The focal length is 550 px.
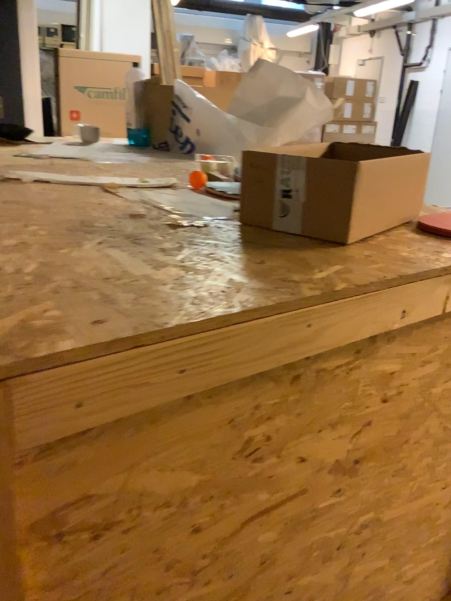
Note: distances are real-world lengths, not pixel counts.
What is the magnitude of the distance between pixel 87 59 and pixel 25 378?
13.6 ft

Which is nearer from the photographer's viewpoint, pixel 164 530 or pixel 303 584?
pixel 164 530

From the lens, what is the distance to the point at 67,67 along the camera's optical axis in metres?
3.99

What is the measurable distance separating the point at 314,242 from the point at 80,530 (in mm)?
497

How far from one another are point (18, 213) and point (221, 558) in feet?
1.95

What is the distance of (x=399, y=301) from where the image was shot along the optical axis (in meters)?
0.69

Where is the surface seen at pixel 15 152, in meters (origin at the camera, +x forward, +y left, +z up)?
(1.68, 0.64, 0.45)

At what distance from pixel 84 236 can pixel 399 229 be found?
1.69 ft

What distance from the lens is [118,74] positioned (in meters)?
4.11

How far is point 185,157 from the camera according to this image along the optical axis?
2.00 metres

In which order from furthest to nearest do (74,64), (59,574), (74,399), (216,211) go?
1. (74,64)
2. (216,211)
3. (59,574)
4. (74,399)

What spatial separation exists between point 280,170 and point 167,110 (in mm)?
1568

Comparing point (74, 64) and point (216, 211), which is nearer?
point (216, 211)

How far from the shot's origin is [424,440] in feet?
3.00

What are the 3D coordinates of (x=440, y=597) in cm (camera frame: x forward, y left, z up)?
(120, -47, -65)

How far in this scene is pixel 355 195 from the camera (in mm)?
794

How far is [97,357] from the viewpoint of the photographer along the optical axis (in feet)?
1.49

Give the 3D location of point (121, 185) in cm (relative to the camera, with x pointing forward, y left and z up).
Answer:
(118, 22, 25)

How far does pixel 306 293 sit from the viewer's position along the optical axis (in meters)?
0.60

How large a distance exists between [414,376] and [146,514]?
455 mm

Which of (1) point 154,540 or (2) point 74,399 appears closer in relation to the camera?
(2) point 74,399

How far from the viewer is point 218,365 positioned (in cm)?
54

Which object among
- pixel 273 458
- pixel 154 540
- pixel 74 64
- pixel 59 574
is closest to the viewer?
pixel 59 574
